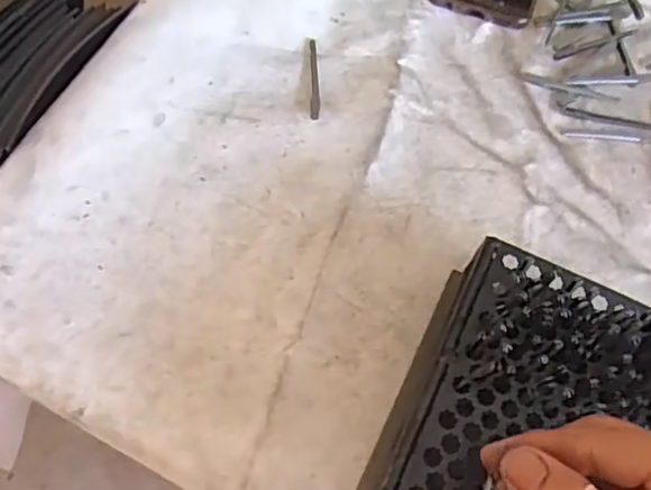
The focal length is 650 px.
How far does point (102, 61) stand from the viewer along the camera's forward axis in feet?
1.399

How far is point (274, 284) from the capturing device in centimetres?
37.0

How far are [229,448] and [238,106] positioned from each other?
0.217 m

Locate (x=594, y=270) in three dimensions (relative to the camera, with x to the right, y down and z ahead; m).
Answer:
(0.162, 0.015, 0.393)

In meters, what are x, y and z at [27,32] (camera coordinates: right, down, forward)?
(-0.198, -0.141, 0.434)

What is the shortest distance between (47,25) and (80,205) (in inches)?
5.62

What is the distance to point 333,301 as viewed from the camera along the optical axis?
0.371 metres

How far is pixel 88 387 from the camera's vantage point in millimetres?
339

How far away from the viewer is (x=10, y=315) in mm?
353

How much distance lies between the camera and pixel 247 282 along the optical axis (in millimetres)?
370

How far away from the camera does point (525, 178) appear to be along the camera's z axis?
1.377 ft

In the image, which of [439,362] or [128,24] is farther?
[128,24]

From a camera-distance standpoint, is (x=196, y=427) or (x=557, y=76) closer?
(x=196, y=427)

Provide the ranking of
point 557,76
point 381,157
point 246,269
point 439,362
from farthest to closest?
point 557,76 > point 381,157 > point 246,269 > point 439,362

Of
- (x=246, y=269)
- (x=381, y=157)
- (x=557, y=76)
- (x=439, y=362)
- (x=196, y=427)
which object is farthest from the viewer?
(x=557, y=76)

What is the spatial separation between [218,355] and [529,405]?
0.529 feet

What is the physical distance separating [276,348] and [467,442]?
0.118m

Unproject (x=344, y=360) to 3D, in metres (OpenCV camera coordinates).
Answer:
(0.010, 0.063, 0.359)

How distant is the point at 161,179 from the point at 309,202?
92mm

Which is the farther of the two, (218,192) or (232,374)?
(218,192)

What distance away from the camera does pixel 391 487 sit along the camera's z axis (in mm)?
274

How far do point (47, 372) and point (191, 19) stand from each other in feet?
0.826

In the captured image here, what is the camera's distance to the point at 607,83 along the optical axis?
460 mm
